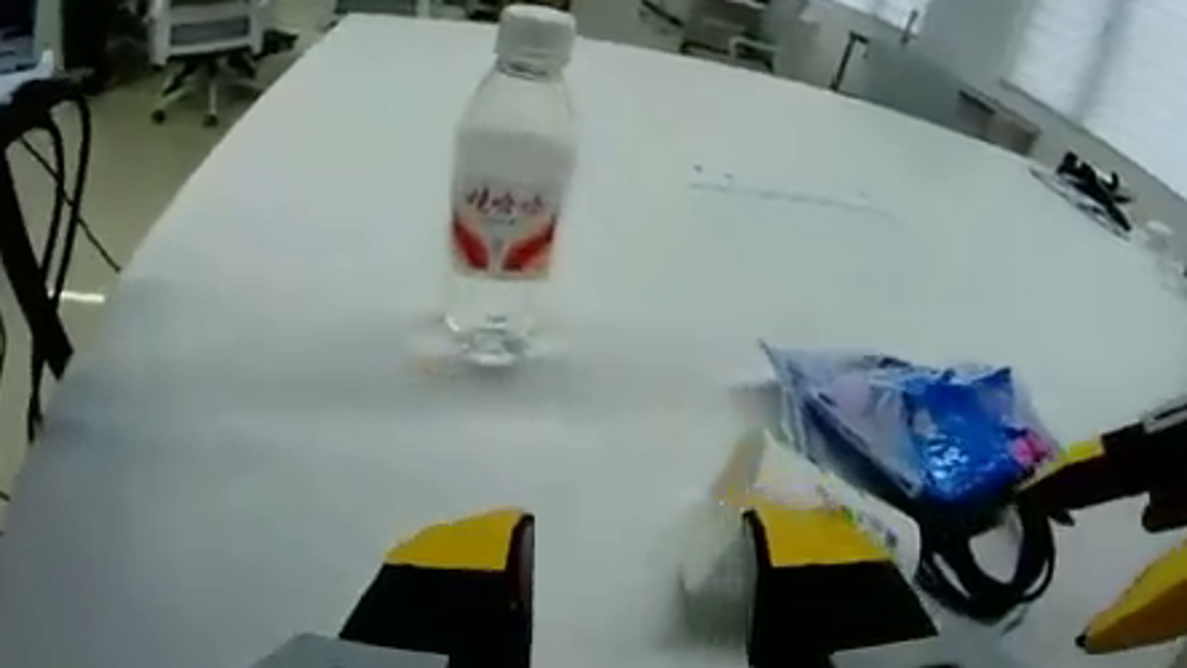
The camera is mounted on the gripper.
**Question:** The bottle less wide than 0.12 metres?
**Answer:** Yes

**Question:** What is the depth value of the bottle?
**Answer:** About 0.229 metres

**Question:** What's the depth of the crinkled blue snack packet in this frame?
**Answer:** About 0.273 metres

